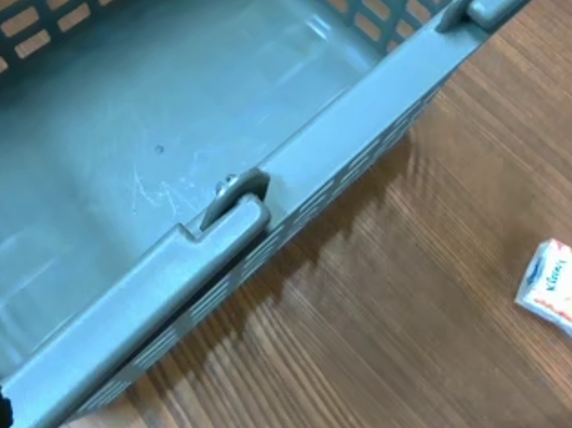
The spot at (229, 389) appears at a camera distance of 40.1 centimetres.
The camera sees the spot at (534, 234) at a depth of 45.4 centimetres.
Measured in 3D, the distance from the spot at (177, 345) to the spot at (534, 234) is 28.2 centimetres.
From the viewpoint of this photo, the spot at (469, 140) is 48.0 centimetres away.
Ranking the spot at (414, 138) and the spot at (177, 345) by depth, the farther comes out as the spot at (414, 138).
